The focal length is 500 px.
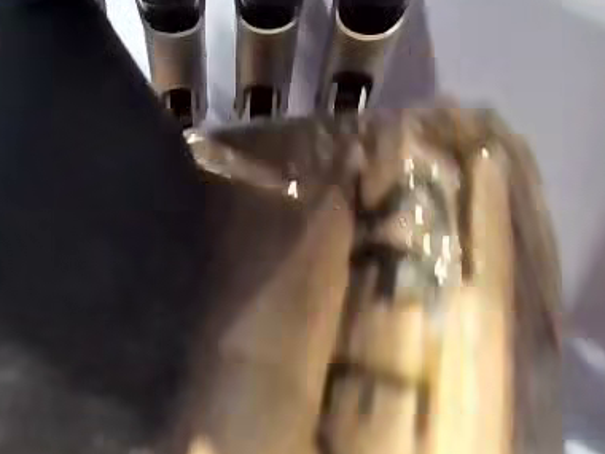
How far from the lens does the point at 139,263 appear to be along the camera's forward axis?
2.92 inches

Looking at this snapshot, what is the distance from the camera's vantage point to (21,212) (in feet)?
0.193

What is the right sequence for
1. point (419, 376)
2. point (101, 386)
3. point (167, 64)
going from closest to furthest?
point (101, 386) → point (419, 376) → point (167, 64)

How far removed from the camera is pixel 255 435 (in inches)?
3.09

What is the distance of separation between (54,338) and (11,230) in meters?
0.015

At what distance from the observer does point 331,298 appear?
9.3 cm

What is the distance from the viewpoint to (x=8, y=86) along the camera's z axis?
0.056 m

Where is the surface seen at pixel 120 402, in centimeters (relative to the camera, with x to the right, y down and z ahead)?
(-2.5, 2.4, 6.6)

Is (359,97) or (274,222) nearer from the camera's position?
(274,222)

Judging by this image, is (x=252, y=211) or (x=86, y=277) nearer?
(x=86, y=277)

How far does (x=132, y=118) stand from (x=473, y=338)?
67 mm

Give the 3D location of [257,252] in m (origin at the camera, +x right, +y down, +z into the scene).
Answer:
(-0.008, 0.005, 0.092)

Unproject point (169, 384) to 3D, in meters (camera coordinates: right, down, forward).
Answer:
(-0.020, 0.024, 0.074)

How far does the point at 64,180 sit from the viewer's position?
6.4 cm

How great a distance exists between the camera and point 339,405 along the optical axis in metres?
0.084

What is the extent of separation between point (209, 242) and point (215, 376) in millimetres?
23

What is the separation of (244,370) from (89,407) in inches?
1.04

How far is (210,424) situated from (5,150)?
0.161ft

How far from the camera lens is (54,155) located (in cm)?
6.2

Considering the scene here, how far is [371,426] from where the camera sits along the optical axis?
0.271ft

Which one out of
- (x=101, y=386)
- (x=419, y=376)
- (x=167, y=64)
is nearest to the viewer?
(x=101, y=386)

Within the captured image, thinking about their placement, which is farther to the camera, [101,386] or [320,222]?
[320,222]
